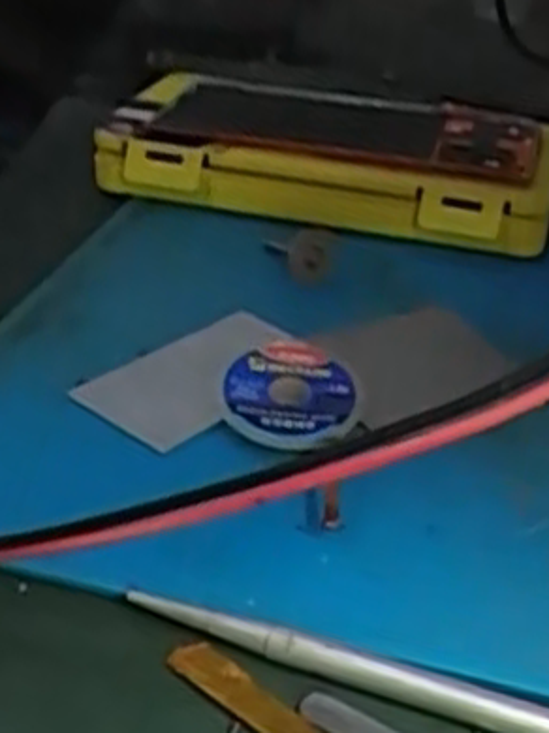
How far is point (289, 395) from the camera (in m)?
0.383
